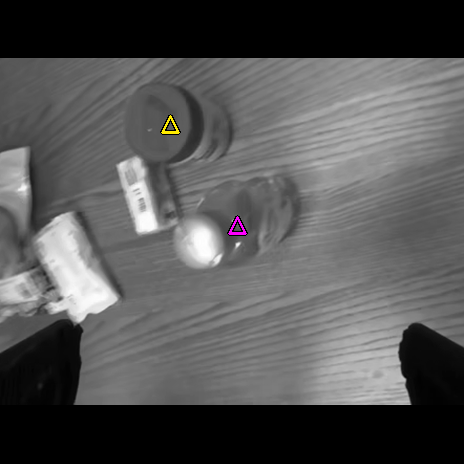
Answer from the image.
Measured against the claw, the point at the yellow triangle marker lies left.
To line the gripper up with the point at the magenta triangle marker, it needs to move 0.8 centimeters left.
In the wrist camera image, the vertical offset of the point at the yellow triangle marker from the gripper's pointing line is 2.4 centimeters up.
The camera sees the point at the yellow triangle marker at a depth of 27.2 centimeters.
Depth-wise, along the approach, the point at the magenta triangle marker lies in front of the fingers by 11.2 centimeters.
